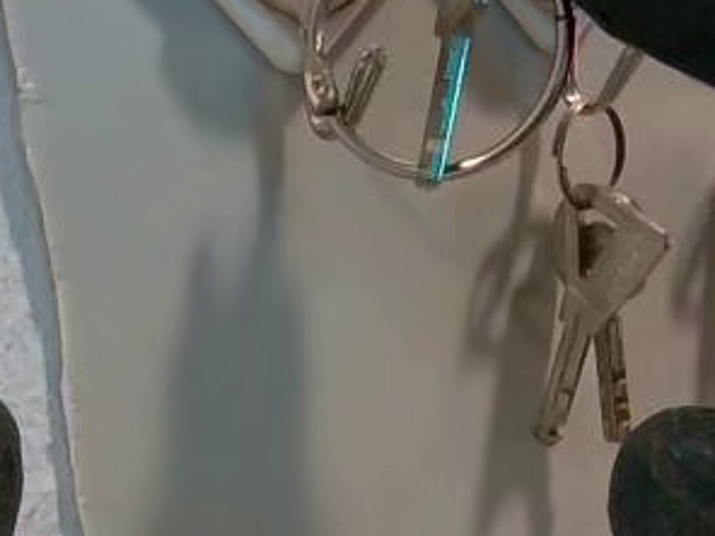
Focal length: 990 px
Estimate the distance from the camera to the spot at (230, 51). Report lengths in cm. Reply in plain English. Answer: The spot at (230, 51) is at a depth of 17.7 cm.
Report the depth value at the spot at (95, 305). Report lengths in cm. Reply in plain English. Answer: The distance from the camera to the spot at (95, 305) is 17.1 cm.
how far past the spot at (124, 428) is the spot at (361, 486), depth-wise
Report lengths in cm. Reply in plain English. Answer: How much farther the spot at (361, 486) is than the spot at (124, 428) from the camera: 3.1 cm.
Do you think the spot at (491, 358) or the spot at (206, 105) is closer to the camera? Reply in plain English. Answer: Weighing the spot at (491, 358) against the spot at (206, 105) for camera distance, the nearer is the spot at (206, 105).
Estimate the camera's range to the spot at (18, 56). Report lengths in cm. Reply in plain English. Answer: The picture puts the spot at (18, 56) at a depth of 15.9 cm.
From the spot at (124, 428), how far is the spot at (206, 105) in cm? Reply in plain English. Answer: The estimated distance from the spot at (206, 105) to the spot at (124, 428) is 6.1 cm.
